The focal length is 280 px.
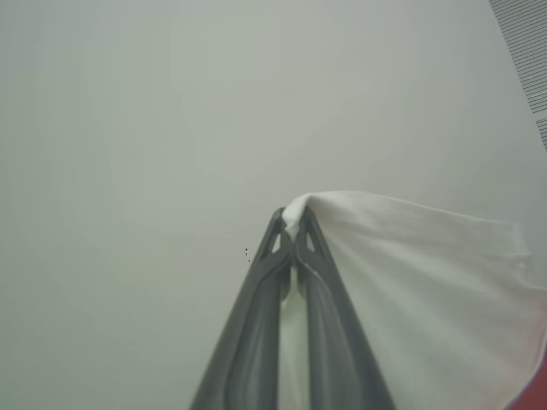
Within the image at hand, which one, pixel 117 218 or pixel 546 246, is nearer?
pixel 117 218

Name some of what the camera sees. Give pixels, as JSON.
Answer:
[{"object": "white sleeve", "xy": [407, 274]}]

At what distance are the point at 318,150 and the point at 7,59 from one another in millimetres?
695

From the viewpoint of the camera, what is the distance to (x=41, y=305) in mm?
528

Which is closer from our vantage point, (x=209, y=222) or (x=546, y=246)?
(x=209, y=222)

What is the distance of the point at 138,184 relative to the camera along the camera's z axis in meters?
0.604

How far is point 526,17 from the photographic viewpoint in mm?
932

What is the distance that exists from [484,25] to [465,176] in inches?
20.77

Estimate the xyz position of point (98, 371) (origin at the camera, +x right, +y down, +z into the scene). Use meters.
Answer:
(-0.306, 0.294, 0.521)

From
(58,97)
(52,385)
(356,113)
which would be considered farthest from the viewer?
(356,113)

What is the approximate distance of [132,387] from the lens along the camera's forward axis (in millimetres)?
524

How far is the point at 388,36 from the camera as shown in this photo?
787mm

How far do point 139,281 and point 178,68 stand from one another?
484 millimetres

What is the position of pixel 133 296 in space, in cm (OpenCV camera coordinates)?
(-26.2, 17.3, 56.0)

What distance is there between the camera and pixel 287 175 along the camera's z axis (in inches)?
26.27

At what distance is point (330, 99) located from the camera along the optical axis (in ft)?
2.389

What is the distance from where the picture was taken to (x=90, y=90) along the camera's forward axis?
626 mm

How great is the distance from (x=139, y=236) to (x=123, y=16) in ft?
1.741
